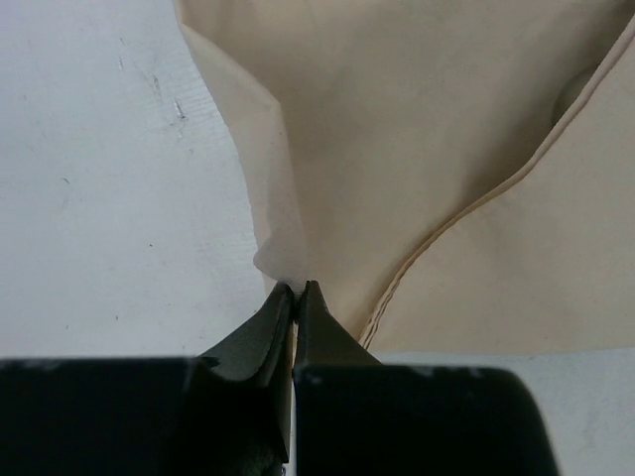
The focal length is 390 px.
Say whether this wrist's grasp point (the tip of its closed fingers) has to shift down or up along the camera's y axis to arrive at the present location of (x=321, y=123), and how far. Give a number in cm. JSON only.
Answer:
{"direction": "up", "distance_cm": 8.8}

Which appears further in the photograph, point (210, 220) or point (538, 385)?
point (538, 385)

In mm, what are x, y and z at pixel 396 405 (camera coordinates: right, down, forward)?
(6, 13, 31)

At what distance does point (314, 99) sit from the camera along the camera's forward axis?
0.23 m

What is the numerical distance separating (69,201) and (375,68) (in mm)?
220

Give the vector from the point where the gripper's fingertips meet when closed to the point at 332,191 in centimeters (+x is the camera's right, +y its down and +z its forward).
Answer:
(1.6, -4.9, 9.9)

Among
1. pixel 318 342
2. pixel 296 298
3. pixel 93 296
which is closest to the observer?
pixel 318 342

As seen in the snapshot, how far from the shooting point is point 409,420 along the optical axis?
0.098 feet

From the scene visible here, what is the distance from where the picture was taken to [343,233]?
26.0 centimetres

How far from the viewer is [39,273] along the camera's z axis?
0.957ft

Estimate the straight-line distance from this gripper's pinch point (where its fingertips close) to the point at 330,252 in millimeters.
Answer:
118

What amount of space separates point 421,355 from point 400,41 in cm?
21.6

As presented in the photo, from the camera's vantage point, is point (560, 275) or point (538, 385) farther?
point (538, 385)

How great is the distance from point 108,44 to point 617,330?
0.34 metres

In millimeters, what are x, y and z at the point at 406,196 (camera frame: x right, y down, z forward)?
(57, -29, 247)

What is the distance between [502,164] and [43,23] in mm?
279

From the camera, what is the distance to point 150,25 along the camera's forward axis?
0.22 metres

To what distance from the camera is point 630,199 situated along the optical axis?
0.615 ft

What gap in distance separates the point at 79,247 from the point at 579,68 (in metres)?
0.34

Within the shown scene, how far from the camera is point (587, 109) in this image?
0.17 meters

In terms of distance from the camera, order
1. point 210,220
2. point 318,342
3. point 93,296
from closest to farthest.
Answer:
point 318,342 → point 210,220 → point 93,296

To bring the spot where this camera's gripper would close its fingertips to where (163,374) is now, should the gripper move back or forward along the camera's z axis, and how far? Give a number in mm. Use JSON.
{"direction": "back", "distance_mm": 117}

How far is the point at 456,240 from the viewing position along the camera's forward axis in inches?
9.80

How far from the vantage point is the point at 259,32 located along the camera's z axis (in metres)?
0.21

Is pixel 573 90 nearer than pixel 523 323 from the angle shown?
Yes

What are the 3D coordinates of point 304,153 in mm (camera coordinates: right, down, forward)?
(-7, -55, 239)

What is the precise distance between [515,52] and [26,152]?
30.4 cm
